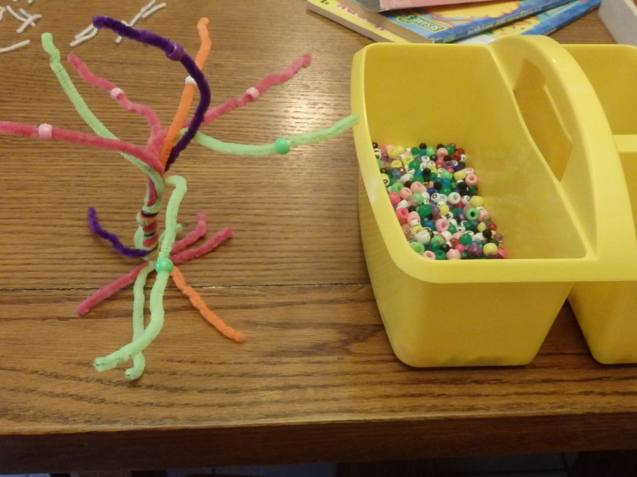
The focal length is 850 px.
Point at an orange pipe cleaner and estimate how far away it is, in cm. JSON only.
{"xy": [186, 94], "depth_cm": 48.7}
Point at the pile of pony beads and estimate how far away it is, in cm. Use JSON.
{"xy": [439, 202], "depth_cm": 60.5}
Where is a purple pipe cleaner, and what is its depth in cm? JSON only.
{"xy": [173, 56], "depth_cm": 42.9}
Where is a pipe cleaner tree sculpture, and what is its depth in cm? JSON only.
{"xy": [156, 174], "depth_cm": 48.7}
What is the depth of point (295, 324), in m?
0.511
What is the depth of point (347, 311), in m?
0.520
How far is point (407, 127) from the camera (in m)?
0.641
